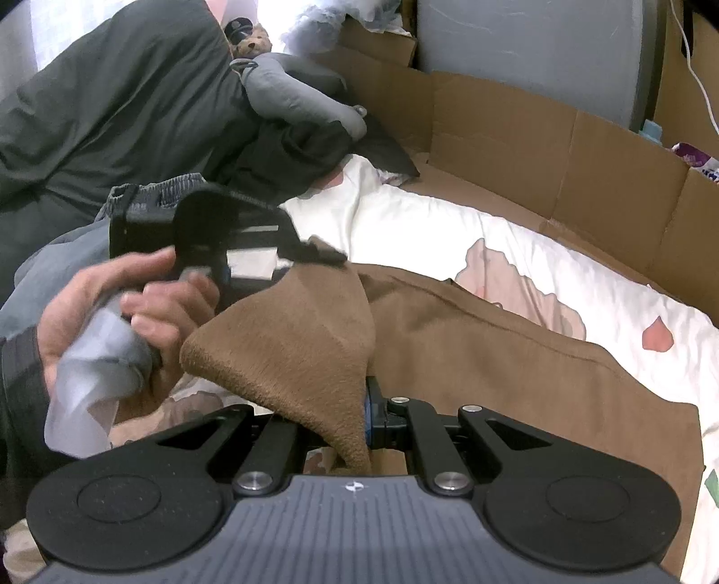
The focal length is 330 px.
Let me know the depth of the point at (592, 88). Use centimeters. 35.3 centimeters
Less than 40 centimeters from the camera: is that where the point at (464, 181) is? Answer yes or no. no
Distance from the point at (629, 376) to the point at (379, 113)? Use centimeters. 69.0 centimeters
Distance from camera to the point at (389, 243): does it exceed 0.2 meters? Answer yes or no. yes
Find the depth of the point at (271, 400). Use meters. 0.082 meters
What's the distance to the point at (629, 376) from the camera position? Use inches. 10.9 inches
